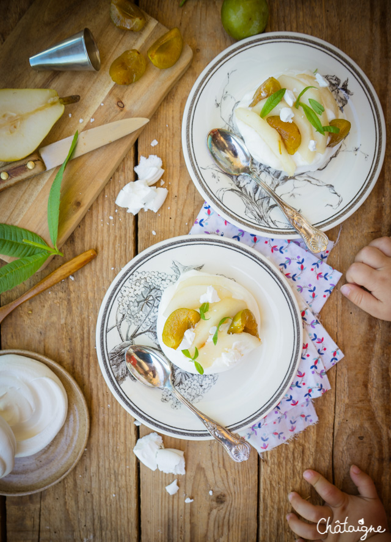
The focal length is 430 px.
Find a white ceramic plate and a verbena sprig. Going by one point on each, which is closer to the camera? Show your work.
White ceramic plate: pixel (203, 390), depth ~ 44.2 cm
Verbena sprig: pixel (314, 113), depth ~ 39.5 cm
Comparison: 39.5 < 44.2
Answer: verbena sprig
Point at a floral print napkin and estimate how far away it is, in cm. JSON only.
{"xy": [314, 334], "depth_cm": 46.0}
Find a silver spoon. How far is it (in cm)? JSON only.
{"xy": [162, 378], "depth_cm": 43.1}
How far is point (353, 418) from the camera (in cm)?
47.4
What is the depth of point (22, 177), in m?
0.42
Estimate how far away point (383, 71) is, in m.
0.45
